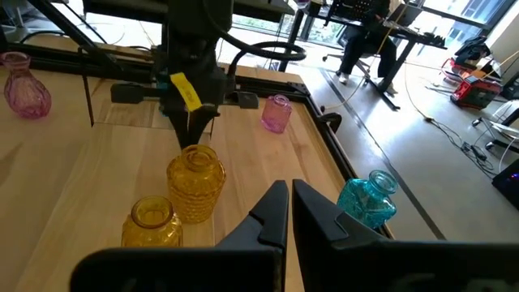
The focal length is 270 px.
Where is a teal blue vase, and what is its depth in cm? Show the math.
Location: (365, 202)
Opposite edges: (349, 181), (395, 211)
Apparent size = √((395 − 349)² + (211 − 181)²) = 55 px
Actual size ≈ 8.5 cm
Distance from the camera = focal length × actual size / apparent size = 270 × 8.5 / 55 = 41.7 cm
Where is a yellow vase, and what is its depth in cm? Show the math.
Location: (195, 169)
Opposite edges: (169, 187), (224, 181)
Apparent size = √((224 − 169)² + (187 − 181)²) = 55 px
Actual size ≈ 6.7 cm
Distance from the camera = focal length × actual size / apparent size = 270 × 6.7 / 55 = 32.9 cm
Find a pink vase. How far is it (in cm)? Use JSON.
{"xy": [27, 96], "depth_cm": 44.3}
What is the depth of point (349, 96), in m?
3.09
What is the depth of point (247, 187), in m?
0.49
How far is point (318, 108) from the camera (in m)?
0.77
